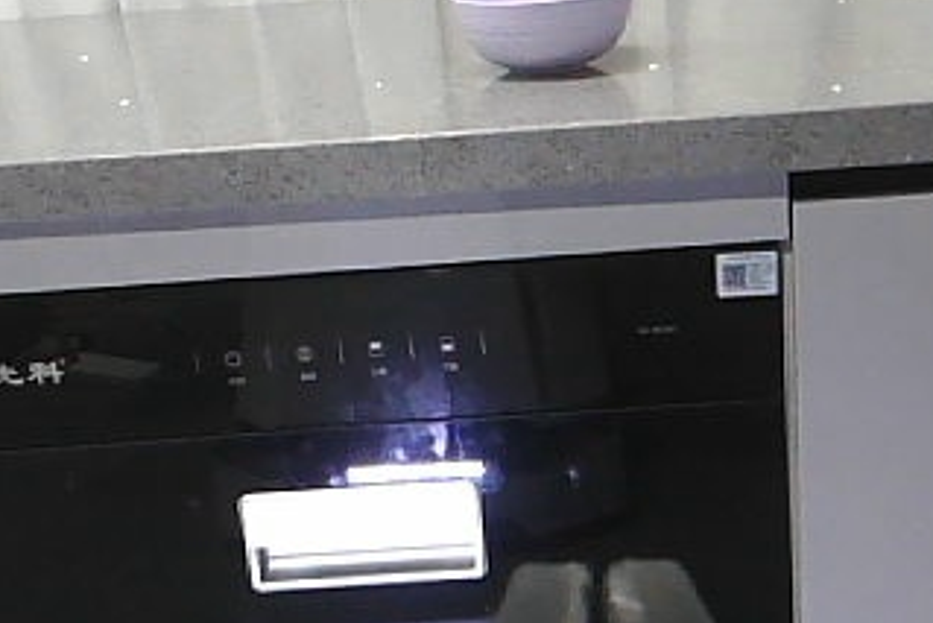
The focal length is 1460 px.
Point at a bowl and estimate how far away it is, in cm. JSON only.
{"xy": [539, 24], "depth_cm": 99.5}
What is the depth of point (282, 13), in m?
1.420
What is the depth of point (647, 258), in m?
0.940
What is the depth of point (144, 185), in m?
0.903
